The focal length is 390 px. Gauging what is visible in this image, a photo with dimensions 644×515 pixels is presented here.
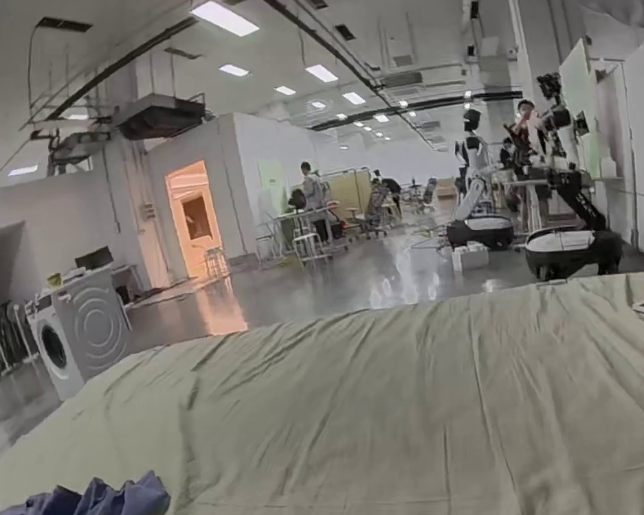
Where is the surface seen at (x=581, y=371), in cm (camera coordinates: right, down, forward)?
(40.9, 16.9, 50.2)

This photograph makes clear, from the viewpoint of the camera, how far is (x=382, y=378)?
0.684 metres

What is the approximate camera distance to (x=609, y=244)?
2160 millimetres

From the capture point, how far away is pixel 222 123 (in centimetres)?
722.7

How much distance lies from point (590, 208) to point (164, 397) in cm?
277.0

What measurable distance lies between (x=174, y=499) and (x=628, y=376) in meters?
0.723

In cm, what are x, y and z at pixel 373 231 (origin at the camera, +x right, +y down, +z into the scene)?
(86.8, -46.1, 676.4)

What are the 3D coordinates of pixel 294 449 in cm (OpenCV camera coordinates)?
(-5.2, 27.7, 53.4)

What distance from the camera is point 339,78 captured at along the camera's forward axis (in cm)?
735.5

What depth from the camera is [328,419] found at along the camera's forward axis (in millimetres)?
593

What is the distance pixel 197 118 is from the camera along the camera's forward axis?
24.089 feet

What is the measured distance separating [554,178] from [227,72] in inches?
277.26

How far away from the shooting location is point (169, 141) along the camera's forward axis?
7.623 metres

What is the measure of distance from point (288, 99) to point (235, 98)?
105.2 cm

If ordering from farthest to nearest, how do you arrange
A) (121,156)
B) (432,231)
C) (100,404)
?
(121,156), (432,231), (100,404)

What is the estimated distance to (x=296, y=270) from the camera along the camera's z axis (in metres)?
5.545

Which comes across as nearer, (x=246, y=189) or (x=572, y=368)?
(x=572, y=368)

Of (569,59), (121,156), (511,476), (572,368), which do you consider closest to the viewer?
(511,476)

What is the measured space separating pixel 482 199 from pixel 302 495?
13.206 ft

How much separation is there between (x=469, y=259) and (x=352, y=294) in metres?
1.106

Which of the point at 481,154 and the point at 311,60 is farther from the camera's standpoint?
the point at 311,60

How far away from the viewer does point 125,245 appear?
7.425 m

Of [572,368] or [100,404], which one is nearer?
[572,368]
